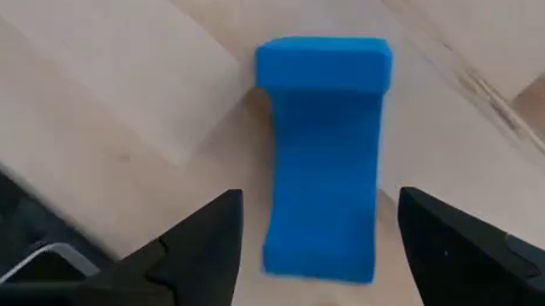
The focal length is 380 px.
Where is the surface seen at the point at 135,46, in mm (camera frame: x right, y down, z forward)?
(-43, -34, 122)

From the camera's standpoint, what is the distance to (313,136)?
0.104m

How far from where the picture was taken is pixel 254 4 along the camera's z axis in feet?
0.358

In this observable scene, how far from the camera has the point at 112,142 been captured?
0.448 feet

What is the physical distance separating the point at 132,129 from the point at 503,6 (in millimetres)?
118

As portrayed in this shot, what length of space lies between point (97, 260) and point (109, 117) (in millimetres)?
55

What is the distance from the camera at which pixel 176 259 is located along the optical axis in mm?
69

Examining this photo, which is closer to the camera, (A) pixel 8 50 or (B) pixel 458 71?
(B) pixel 458 71

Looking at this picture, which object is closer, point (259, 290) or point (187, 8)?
point (187, 8)

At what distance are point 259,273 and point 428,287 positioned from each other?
7.0 cm

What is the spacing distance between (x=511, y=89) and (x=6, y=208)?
0.582ft

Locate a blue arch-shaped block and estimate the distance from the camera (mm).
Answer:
[323, 156], 105 mm

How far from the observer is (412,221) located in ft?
0.310

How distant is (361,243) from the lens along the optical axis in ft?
0.339

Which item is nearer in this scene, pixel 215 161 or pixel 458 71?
pixel 458 71

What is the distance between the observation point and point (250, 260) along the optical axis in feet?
0.468

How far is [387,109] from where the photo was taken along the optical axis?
4.40 inches

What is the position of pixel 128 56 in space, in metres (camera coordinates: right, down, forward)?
(-0.046, -0.031, 0.124)
